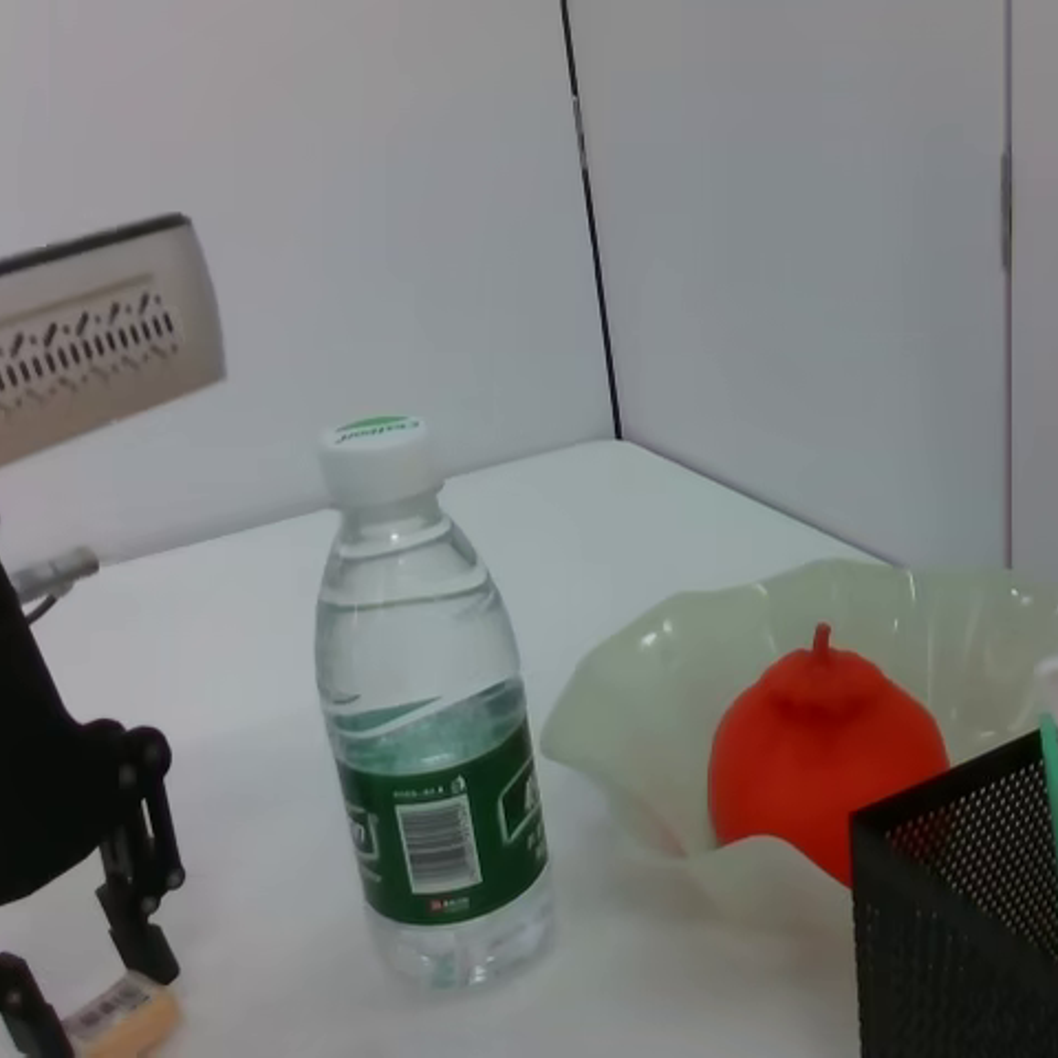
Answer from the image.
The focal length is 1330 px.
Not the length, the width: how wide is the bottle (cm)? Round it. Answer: 6 cm
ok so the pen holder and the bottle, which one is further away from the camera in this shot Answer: The bottle
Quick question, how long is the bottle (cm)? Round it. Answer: 18 cm
